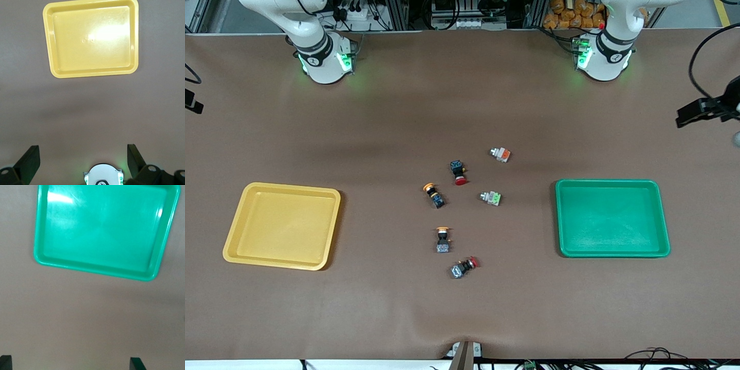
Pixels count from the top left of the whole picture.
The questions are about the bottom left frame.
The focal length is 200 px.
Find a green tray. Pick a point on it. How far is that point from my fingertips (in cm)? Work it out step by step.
Where the fingertips would meet: at (71, 368), depth ≈ 16.4 cm
Green tray: at (105, 224), depth ≈ 52.1 cm
Ahead = object depth - fingertip depth = 52.1 - 16.4 = 35.7 cm
Right of the fingertips ≈ 6.7 cm
Down from the fingertips ≈ -24.2 cm
Total distance = √(ahead² + right² + down²) = √(35.7² + 6.7² + (-24.2)²) = 43.6 cm
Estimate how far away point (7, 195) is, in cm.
50.6
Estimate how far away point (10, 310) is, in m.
0.617
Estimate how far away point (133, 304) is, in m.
0.595
